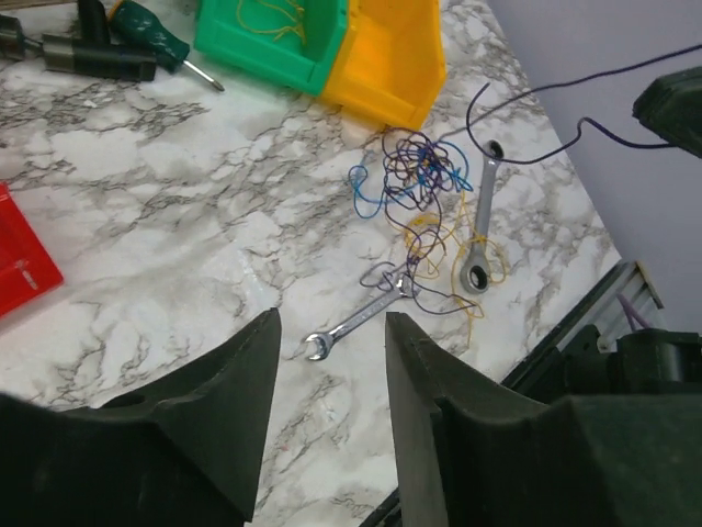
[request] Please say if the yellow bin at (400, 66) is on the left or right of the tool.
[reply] right
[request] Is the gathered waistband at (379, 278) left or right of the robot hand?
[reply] gathered waistband not visible
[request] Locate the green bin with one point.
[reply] (258, 51)
